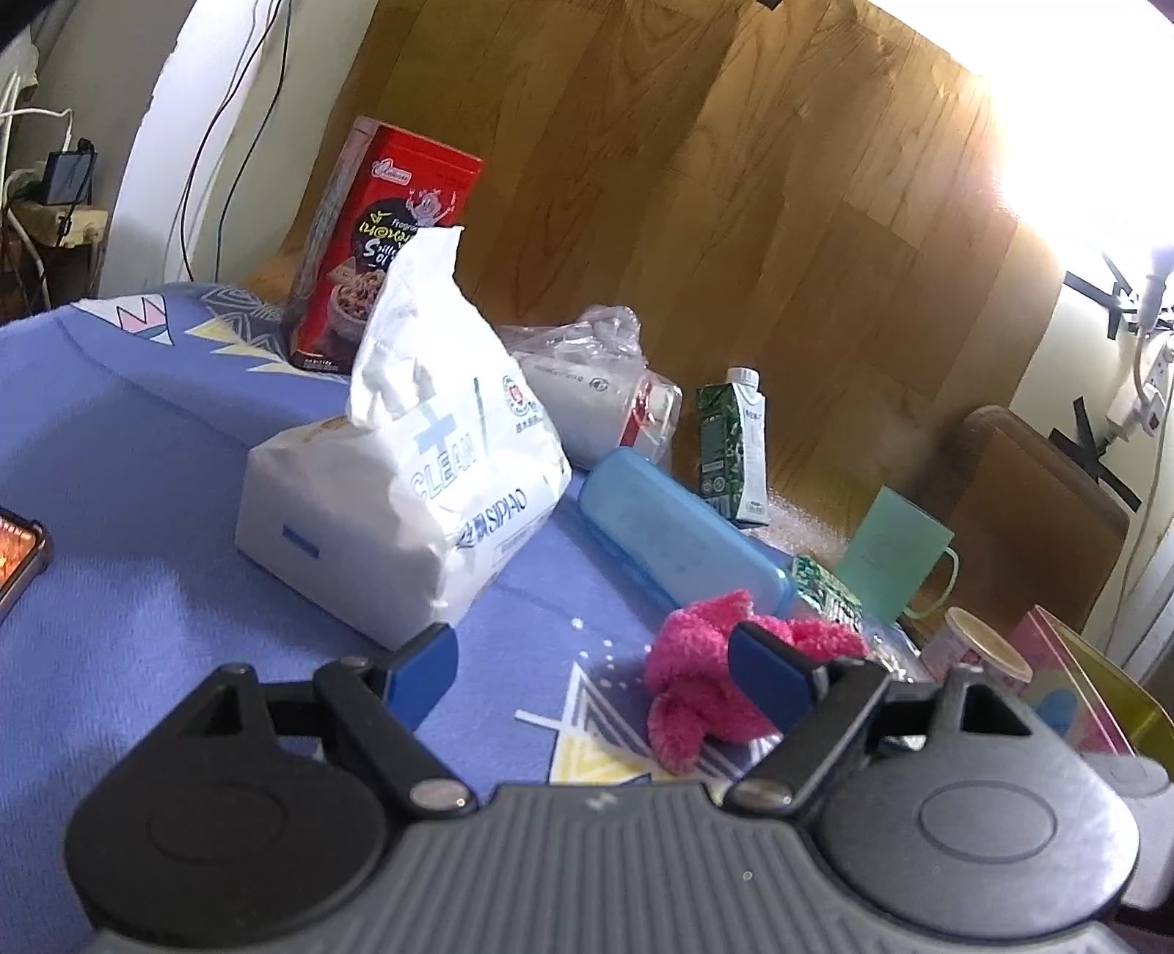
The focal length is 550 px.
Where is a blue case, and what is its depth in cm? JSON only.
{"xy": [683, 536], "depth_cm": 27.9}
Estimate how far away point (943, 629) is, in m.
0.320
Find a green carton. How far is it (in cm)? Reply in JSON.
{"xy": [734, 456], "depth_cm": 42.3}
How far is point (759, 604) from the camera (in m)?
0.247
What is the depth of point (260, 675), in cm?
13.5
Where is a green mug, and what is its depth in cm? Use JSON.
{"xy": [896, 566], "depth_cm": 40.9}
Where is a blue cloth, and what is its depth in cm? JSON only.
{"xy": [147, 456], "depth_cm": 18.3}
